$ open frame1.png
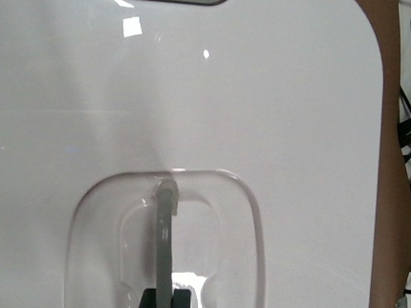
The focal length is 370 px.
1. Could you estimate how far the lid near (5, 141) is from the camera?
Somewhere near 0.149 metres.
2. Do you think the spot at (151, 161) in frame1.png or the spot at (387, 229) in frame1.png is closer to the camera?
It's the spot at (151, 161) in frame1.png.
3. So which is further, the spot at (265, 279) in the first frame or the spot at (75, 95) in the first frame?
It's the spot at (265, 279) in the first frame.
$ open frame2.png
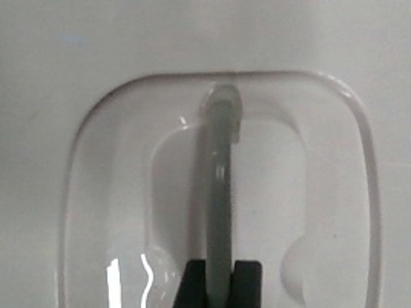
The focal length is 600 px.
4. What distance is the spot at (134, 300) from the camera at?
It's 0.181 metres away.
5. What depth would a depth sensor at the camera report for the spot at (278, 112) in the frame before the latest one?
0.178 metres.
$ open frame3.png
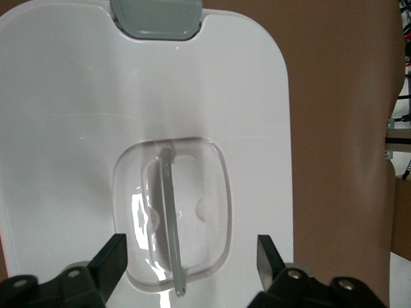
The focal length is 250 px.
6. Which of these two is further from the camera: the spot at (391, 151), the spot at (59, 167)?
Probably the spot at (391, 151).
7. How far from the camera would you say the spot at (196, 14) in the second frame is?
That's 0.164 metres.
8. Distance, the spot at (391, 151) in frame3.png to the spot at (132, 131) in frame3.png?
Just about 0.490 metres.
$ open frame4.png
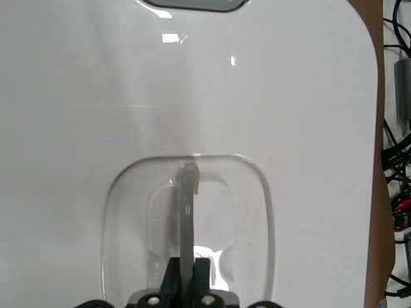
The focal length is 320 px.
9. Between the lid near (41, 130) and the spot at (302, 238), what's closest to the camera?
The lid near (41, 130) sits closer.
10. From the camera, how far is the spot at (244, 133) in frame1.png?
Its depth is about 0.174 metres.
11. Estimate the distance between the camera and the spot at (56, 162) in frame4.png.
0.154 metres.
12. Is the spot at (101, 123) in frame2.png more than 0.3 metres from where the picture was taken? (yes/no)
no
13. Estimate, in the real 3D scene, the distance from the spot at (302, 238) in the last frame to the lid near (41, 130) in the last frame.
It's about 0.151 metres.
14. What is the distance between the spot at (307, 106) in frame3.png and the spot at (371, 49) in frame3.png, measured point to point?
roughly 0.172 metres
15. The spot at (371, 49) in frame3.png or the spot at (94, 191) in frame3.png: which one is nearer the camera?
The spot at (94, 191) in frame3.png is closer.
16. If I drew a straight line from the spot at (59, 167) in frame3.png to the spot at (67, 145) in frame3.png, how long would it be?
Close to 0.017 metres.
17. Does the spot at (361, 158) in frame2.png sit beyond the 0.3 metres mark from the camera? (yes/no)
no
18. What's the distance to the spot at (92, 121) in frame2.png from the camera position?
Roughly 0.169 metres from the viewpoint.
